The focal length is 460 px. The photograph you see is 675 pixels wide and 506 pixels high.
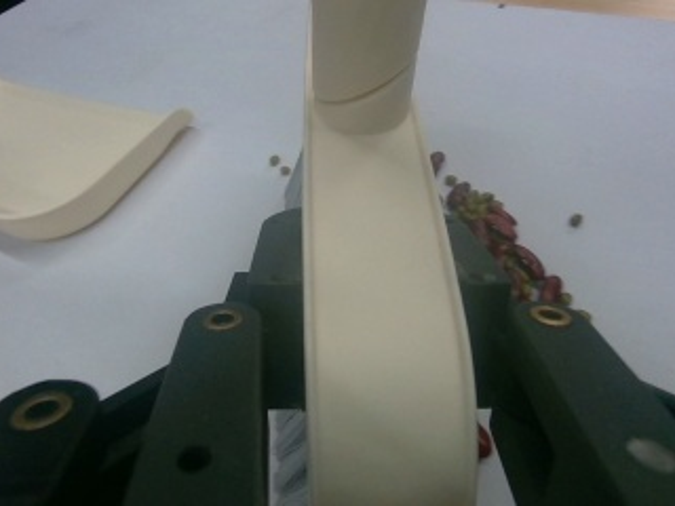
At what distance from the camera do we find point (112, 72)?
0.302m

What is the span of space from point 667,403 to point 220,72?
287mm

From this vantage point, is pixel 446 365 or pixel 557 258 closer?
pixel 446 365

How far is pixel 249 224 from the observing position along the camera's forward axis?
201 millimetres

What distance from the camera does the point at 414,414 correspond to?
0.211ft

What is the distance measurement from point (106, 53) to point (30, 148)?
0.351ft

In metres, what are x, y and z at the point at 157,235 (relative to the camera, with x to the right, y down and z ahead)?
(-0.081, -0.008, 0.203)

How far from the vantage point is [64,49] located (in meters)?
0.331

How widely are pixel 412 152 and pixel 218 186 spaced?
148 millimetres

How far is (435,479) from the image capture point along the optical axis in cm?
6.1

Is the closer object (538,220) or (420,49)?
(538,220)

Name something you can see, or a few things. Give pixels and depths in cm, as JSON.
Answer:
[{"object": "brush", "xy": [376, 211], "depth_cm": 8.2}]

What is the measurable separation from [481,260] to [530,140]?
6.11 inches

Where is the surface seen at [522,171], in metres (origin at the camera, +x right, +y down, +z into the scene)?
(0.082, -0.036, 0.205)

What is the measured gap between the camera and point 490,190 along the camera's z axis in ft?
0.653

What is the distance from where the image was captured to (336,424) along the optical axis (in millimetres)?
64

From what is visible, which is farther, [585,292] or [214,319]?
[585,292]

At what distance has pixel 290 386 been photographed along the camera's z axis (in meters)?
0.077
